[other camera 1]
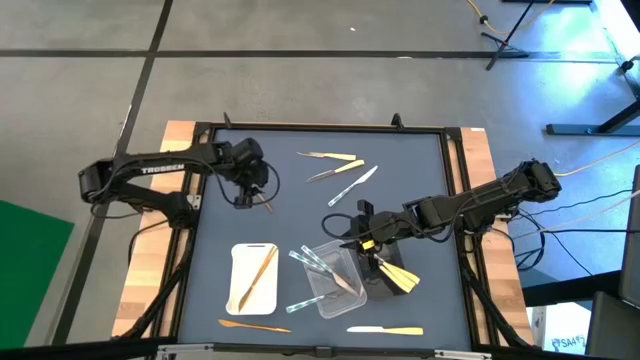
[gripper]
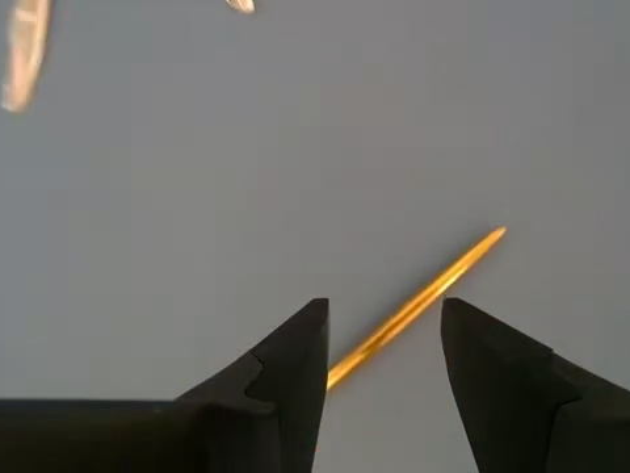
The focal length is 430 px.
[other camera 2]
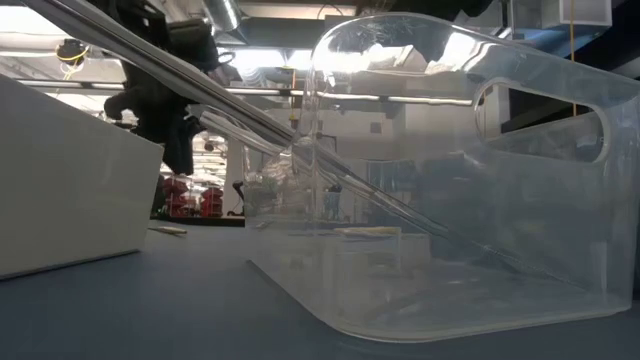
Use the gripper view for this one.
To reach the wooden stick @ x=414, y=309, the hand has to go right.
